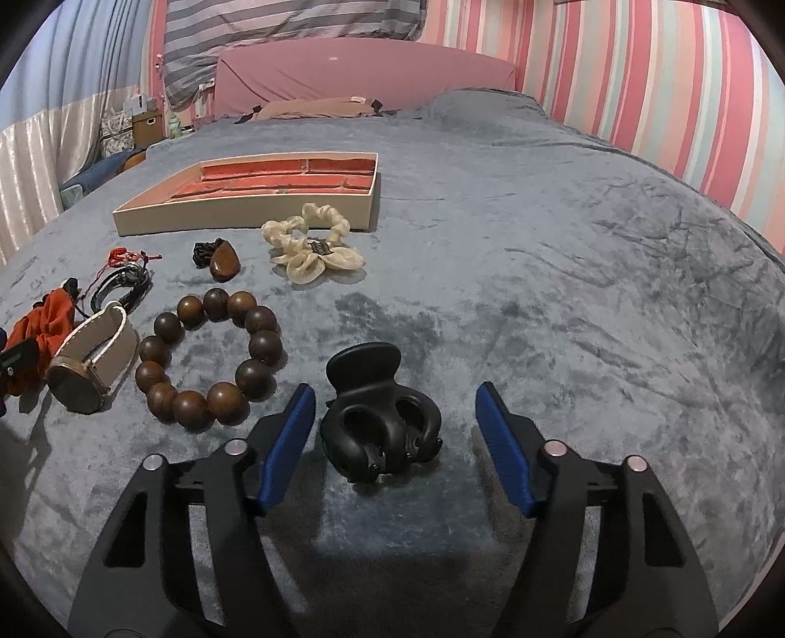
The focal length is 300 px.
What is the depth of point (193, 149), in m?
0.704
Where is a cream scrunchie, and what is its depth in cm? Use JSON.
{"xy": [303, 262], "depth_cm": 20.2}
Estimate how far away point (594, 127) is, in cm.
99.7
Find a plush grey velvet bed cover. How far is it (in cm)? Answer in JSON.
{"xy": [533, 257], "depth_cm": 26.6}
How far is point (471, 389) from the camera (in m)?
0.156
